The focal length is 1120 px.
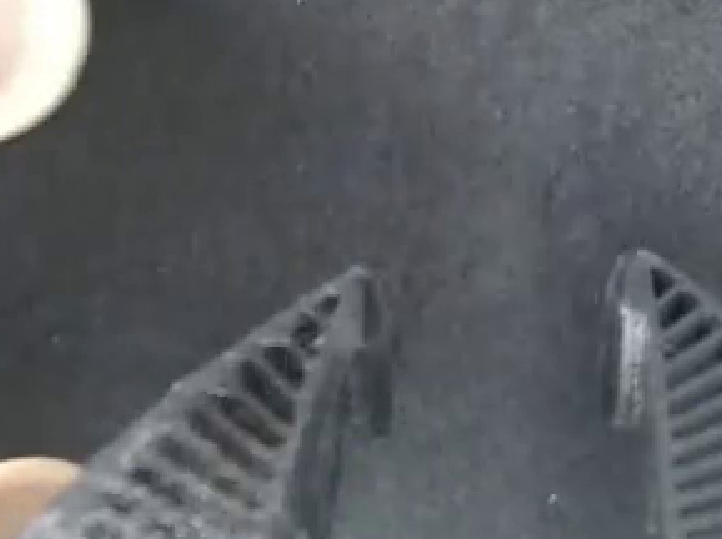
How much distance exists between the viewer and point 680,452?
0.103m

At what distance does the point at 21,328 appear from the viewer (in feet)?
0.580

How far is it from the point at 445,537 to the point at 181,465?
63 mm

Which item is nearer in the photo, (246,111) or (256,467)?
(256,467)

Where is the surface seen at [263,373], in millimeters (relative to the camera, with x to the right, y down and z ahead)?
(-10, 10, 117)

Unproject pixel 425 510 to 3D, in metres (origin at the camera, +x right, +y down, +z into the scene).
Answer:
(0.009, 0.033, 0.159)

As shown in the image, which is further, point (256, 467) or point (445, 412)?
point (445, 412)

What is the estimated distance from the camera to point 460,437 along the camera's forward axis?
159mm

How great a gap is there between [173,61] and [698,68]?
0.080m

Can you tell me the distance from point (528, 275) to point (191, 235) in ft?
0.167

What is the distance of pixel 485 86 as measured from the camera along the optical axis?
16.5 cm

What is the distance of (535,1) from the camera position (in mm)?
165

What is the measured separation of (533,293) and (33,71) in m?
0.082

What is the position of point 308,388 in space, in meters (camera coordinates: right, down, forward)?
(-0.005, 0.012, 0.114)

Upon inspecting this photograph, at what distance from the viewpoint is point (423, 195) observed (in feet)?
0.542

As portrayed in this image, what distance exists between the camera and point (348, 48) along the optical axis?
0.171 metres

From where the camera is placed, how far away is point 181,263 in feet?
0.566

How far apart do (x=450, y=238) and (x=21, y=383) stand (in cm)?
6.6

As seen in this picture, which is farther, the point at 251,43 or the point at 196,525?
the point at 251,43

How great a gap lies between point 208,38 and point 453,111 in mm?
41

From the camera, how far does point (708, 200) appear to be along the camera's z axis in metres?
0.155
